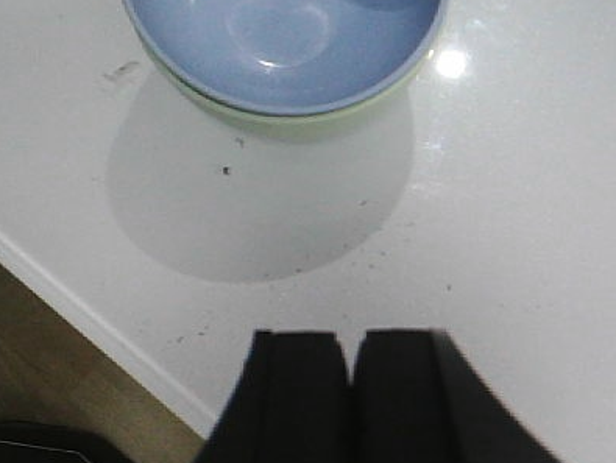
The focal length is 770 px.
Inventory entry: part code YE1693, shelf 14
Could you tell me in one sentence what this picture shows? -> A blue bowl sits in a pale green one on a shiny white surface, with the dark fingers of a gripper at the bottom edge.
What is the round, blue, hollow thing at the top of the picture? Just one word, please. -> Bowl
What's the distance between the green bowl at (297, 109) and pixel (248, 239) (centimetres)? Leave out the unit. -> 7.2
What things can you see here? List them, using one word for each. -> Bowls, table, gripper, floor
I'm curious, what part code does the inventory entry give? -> The part code is YE1693.
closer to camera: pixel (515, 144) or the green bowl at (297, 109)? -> green bowl at (297, 109)
